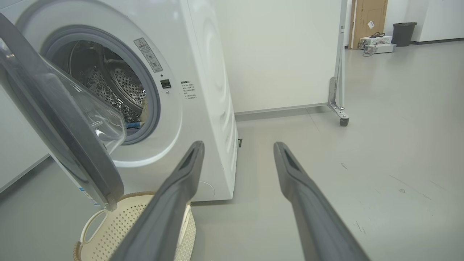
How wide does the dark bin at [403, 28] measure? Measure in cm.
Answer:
22.8 cm
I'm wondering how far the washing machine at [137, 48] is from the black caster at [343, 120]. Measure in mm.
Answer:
955 mm
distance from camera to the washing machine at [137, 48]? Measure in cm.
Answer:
38.3 cm
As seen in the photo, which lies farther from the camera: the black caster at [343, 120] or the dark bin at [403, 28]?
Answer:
The dark bin
